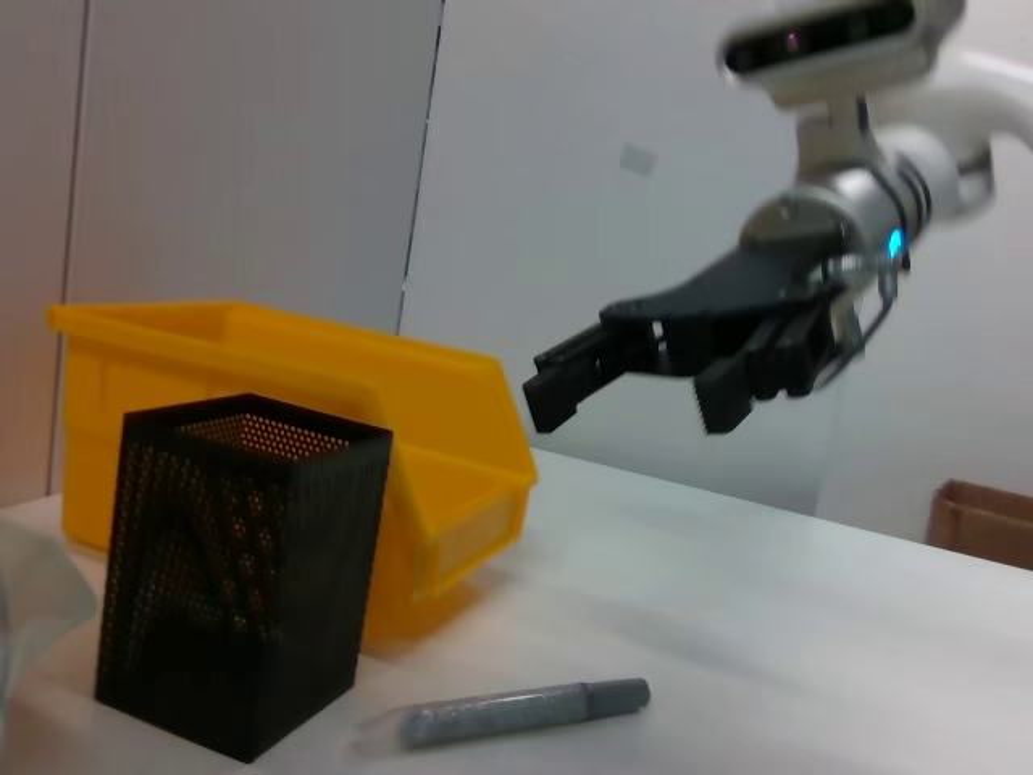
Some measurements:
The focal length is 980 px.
For the glue, is its width over 3 cm? -> Nope.
When you look at this photo, can you tell me which of the two, the yellow bin or the pen holder, is positioned farther away from the camera that took it? -> yellow bin
